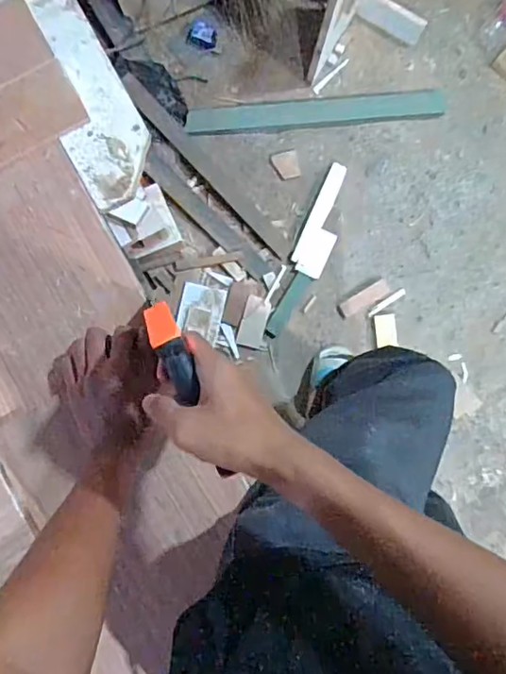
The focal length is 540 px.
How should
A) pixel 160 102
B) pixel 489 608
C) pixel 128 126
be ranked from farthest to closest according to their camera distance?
pixel 160 102
pixel 128 126
pixel 489 608

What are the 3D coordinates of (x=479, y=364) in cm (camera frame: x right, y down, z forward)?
(55.0, 6.8, 130.6)

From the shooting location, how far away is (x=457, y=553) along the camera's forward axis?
320 millimetres

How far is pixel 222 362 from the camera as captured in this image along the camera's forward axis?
1.249 feet

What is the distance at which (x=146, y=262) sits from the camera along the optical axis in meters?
1.245

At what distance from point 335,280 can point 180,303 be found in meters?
0.379

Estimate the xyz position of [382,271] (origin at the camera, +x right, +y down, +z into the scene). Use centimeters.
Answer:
(31.8, -16.1, 131.6)

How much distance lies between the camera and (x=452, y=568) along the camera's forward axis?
1.054 feet

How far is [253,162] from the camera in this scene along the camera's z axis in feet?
4.304

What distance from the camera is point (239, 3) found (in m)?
1.256

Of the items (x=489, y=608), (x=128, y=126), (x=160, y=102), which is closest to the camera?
(x=489, y=608)

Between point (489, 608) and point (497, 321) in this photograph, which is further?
point (497, 321)

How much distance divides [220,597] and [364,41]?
1314mm

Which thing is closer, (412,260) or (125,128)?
(125,128)

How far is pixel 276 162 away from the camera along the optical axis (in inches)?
51.53

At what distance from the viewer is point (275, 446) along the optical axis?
0.352 m

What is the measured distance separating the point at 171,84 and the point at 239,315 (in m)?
0.569

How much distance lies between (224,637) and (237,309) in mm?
941

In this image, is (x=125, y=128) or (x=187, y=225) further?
(x=187, y=225)

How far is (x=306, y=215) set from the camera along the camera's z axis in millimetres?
1311

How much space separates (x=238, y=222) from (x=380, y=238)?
0.352 metres

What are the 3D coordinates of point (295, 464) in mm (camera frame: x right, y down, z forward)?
(27, 82, 343)

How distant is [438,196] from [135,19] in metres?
0.830
